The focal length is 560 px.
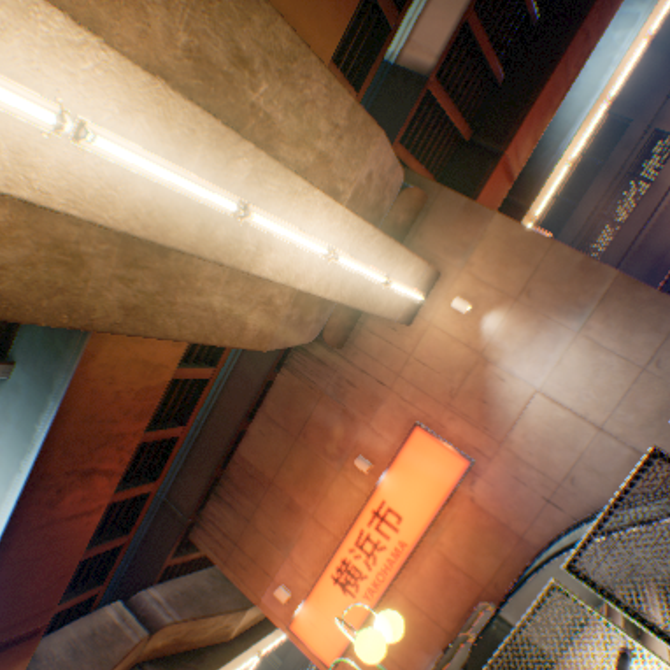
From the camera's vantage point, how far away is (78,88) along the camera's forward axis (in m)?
4.85

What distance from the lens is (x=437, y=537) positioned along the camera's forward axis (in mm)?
13269

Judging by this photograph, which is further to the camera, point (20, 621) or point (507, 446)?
point (507, 446)

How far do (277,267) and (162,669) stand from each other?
14.1 m

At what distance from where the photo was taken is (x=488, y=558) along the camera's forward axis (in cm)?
1270

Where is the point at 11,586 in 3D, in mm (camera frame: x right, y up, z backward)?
(-5775, -4515, -9586)

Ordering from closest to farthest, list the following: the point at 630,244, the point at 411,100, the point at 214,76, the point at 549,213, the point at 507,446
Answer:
the point at 214,76 → the point at 507,446 → the point at 411,100 → the point at 630,244 → the point at 549,213

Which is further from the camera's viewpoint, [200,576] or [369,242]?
[200,576]

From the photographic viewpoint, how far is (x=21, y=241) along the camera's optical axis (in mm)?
5774

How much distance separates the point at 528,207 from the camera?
71.9ft

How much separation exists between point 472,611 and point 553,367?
19.0 ft

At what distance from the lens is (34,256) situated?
5963mm

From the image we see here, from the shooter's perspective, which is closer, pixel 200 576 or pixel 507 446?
pixel 507 446

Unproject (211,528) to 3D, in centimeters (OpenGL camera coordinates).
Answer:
(-368, -582, -1623)

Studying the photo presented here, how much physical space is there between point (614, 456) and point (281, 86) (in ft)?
32.1

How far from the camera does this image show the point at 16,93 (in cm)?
447

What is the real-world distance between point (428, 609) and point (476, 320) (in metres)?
7.09

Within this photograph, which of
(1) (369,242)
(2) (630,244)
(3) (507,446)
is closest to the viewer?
(1) (369,242)

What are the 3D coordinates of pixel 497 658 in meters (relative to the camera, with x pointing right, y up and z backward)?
(1.32, -2.65, -4.39)

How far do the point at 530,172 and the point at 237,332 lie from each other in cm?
1656

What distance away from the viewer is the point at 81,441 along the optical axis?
30.0ft

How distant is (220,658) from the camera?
1748cm

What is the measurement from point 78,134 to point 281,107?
3.36 m
